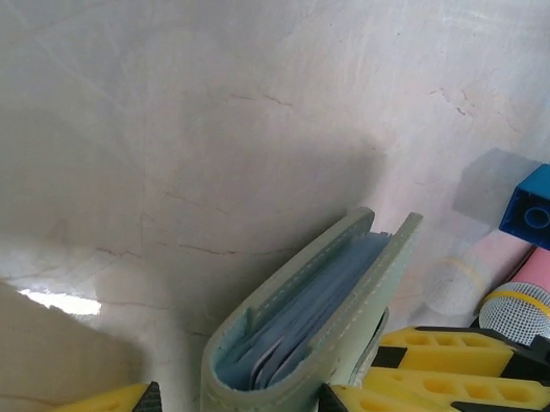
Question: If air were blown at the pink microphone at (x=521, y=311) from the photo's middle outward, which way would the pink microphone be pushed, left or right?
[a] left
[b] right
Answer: b

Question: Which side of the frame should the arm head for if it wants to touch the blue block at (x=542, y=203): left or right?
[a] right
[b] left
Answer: a

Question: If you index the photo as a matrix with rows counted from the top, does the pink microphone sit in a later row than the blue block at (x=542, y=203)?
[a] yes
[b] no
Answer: a

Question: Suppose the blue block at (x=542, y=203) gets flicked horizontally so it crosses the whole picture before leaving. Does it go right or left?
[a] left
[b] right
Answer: a

